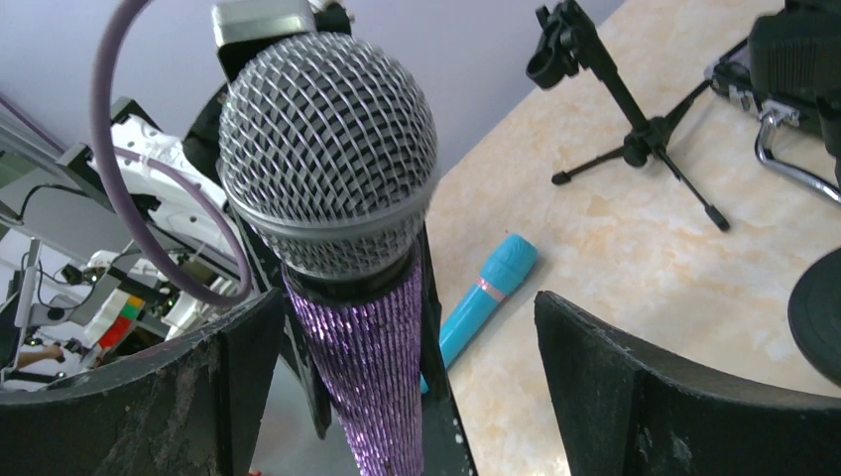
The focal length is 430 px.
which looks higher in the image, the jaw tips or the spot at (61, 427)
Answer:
the jaw tips
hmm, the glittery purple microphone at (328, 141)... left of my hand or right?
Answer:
left
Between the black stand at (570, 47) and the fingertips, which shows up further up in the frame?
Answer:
the black stand at (570, 47)
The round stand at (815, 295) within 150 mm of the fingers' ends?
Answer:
no
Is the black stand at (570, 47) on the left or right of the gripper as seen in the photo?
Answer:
right
